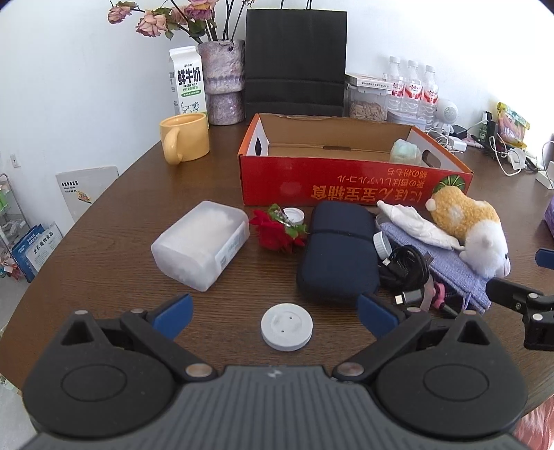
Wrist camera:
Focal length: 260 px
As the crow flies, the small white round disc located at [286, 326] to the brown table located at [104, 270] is 8 inches.
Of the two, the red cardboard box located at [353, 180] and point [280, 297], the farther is the red cardboard box located at [353, 180].
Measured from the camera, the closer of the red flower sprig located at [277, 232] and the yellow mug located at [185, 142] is the red flower sprig.
